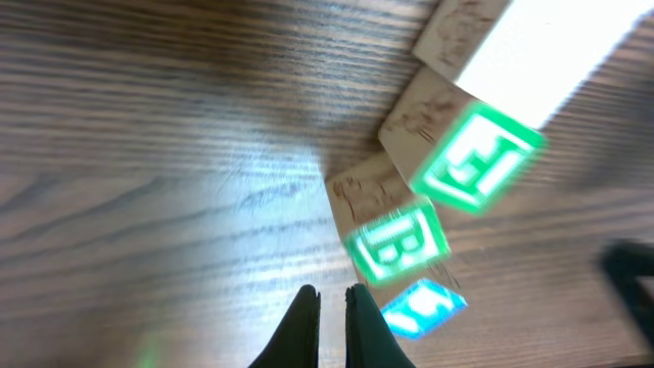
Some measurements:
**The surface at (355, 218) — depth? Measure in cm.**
10.4 cm

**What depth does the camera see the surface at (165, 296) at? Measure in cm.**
14.7 cm

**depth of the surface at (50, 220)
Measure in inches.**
4.5 in

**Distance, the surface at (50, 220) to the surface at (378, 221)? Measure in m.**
0.113 m

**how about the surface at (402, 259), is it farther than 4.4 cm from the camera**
yes

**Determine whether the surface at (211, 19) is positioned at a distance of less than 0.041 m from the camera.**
no

